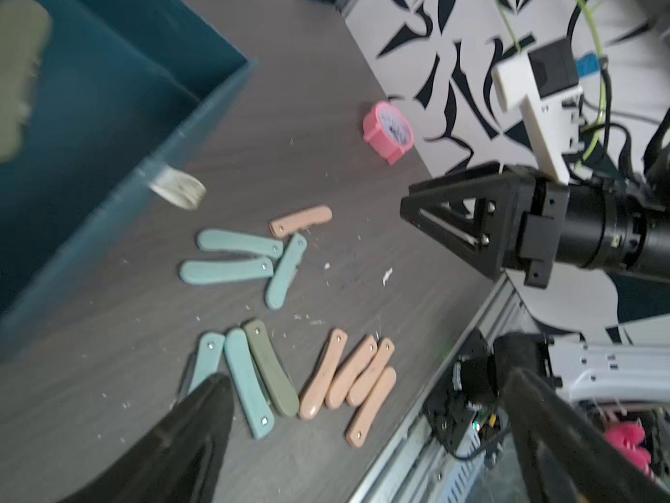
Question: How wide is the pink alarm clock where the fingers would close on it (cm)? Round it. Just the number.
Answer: 10

